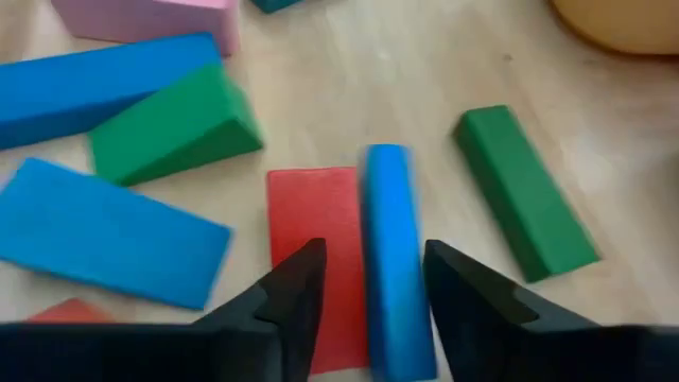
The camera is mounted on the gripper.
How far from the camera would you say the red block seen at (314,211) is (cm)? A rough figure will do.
That's 10 cm.
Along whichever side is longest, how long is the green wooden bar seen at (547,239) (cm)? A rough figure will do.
It comes to about 7 cm.
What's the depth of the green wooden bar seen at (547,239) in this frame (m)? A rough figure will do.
Looks like 0.11 m.
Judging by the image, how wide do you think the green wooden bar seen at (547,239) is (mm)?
Best guess: 23 mm.
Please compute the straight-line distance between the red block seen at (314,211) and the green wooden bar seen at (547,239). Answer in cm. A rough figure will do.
Roughly 8 cm.
